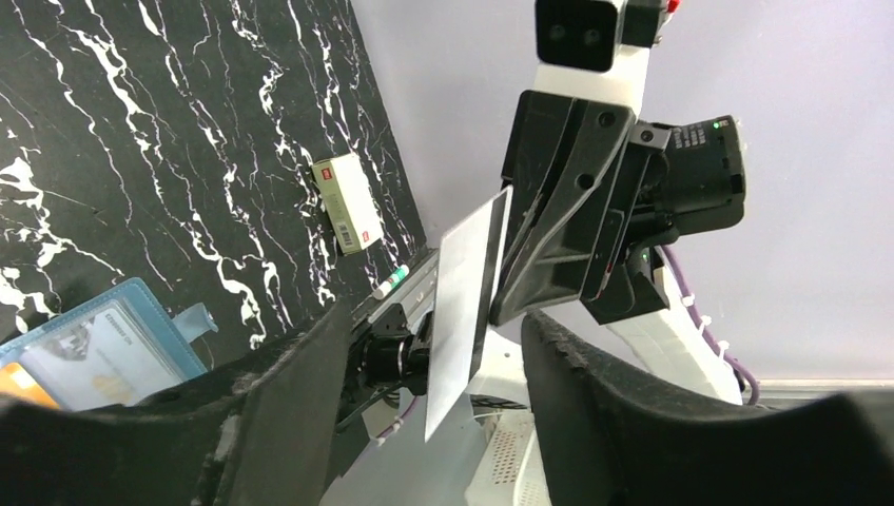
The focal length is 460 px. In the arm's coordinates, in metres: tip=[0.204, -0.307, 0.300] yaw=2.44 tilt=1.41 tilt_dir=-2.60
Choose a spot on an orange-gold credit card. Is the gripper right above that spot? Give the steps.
Orange-gold credit card: pixel (23, 385)
Going straight down, the gripper lands at: (16, 353)
Error right in the image ≈ 0.007 m
Error up in the image ≈ -0.018 m
Image right, in the arm's axes = (cos(yaw), sin(yaw)) = (cos(2.44), sin(2.44)) = (-0.764, 0.645)
Image up, in the arm's axes = (-sin(yaw), cos(yaw)) = (-0.645, -0.764)
Move = error right × image right + error up × image up = 0.007 × (-0.764, 0.645) + (-0.018) × (-0.645, -0.764) = (0.006, 0.018) m
New position = tip + move = (0.204, -0.307) + (0.006, 0.018) = (0.210, -0.289) m
Distance to move = √(0.006² + 0.018²) = 0.019 m
Lined up (within 0.02 m)? 0.019 < 0.02, so yes
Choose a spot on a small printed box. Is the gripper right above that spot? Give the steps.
Small printed box: pixel (339, 176)
Going straight down, the gripper lands at: (16, 353)
Error right in the image ≈ 0.240 m
Error up in the image ≈ 0.228 m
Image right, in the arm's axes = (cos(yaw), sin(yaw)) = (cos(2.44), sin(2.44)) = (-0.764, 0.645)
Image up, in the arm's axes = (-sin(yaw), cos(yaw)) = (-0.645, -0.764)
Move = error right × image right + error up × image up = 0.240 × (-0.764, 0.645) + 0.228 × (-0.645, -0.764) = (-0.330, -0.019) m
New position = tip + move = (0.204, -0.307) + (-0.330, -0.019) = (-0.126, -0.326) m
Distance to move = √((-0.330)² + (-0.019)²) = 0.331 m
Lined up (within 0.02 m)? 0.331 ≥ 0.02, so no
